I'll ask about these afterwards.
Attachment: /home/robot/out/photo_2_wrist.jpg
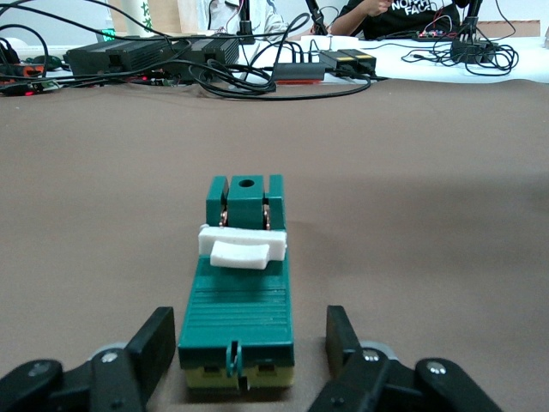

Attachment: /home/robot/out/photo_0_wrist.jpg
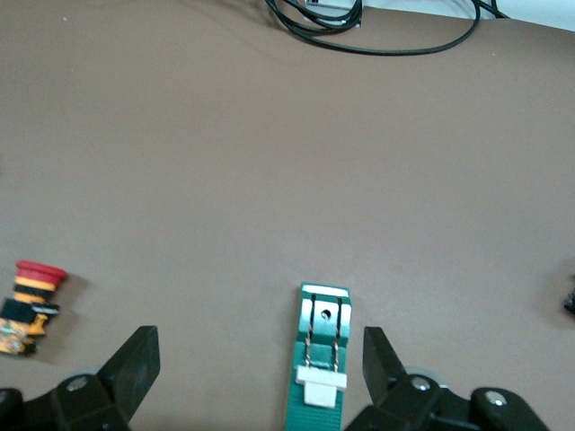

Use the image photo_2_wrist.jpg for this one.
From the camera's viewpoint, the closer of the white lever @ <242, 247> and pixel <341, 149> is the white lever @ <242, 247>.
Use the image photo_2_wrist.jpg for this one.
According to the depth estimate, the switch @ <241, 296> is 5 inches from the camera.
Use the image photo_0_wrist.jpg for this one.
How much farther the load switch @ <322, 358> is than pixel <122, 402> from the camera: 6 inches.
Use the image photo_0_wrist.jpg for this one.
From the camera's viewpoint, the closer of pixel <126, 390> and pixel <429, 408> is pixel <429, 408>.
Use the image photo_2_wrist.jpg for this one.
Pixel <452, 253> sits 8 inches from the camera.
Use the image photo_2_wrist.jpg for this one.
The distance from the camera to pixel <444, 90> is 21 inches.
